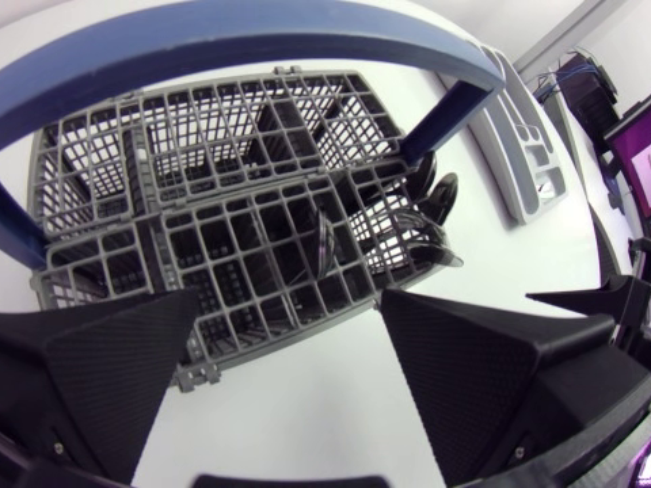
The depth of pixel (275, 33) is 0.047 metres.
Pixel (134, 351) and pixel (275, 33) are 0.079 metres apart.
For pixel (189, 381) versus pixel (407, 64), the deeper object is pixel (189, 381).
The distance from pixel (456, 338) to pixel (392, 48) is 0.071 metres.
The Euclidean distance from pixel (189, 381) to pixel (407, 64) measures 0.138 metres.
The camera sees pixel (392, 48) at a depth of 0.063 metres.
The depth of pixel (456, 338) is 0.067 metres.
